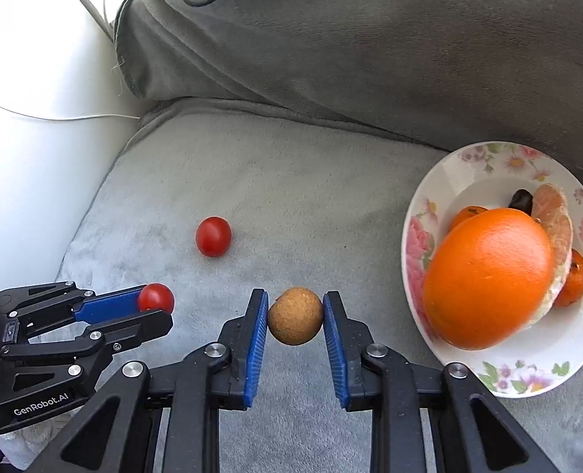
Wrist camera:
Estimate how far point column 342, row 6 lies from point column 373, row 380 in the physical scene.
Roughly 0.186 m.
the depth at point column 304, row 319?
Point column 304, row 319 sits about 0.109 m away.
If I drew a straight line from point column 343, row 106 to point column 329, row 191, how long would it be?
Close to 0.080 m.
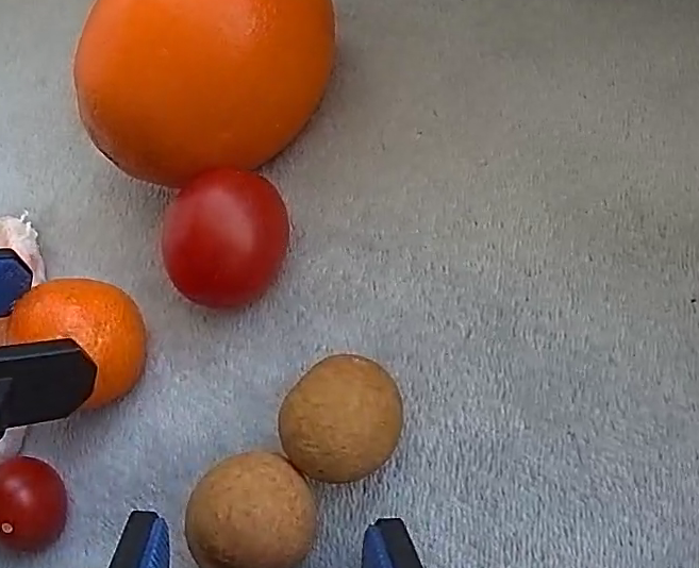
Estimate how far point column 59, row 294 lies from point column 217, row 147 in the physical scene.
Roughly 0.052 m.
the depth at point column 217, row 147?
Point column 217, row 147 sits about 0.152 m away.
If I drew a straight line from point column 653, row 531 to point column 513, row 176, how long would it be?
Close to 0.085 m.
